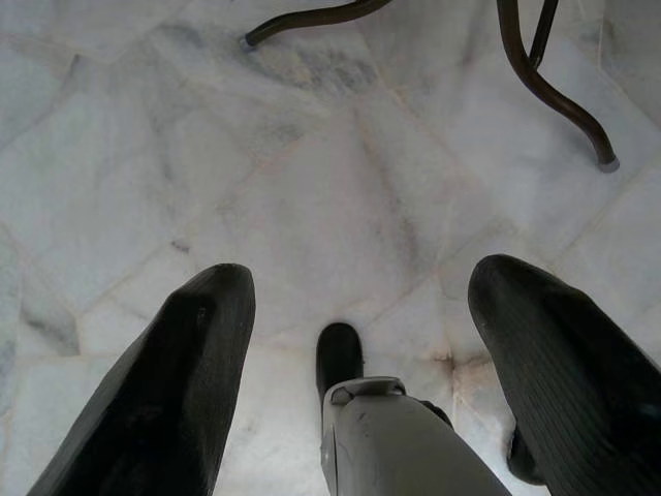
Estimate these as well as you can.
### What's the 3D distance the spot at 325,211 to the spot at 278,21? Reply in plain English.
The spot at 278,21 lies at a distance from the spot at 325,211 of about 29.7 cm.

### What's the 3D distance the spot at 429,80 to the spot at 83,78? Reply in plain English.
The spot at 83,78 lies at a distance from the spot at 429,80 of about 59.7 cm.

### What's the 3D distance the spot at 53,310 to the spot at 92,65? Reply in plain English.
The spot at 92,65 lies at a distance from the spot at 53,310 of about 42.4 cm.

### Would you say the spot at 278,21 sits under 46 cm away from the camera?
No.

### what is distance of the spot at 619,199 to the camera
Reply in plain English.
The estimated depth of the spot at 619,199 from the camera is 67.8 cm.

### Let me know the depth of the spot at 53,310. Reply in plain English.
Along the camera's viewing axis, the spot at 53,310 is 66.7 cm out.

### The spot at 325,211 is less than 40 cm from camera, true?
No.

### So how far away from us is the spot at 92,65 in this picture? Reply in plain English.
Looking through the camera, the spot at 92,65 is about 73.1 cm away.

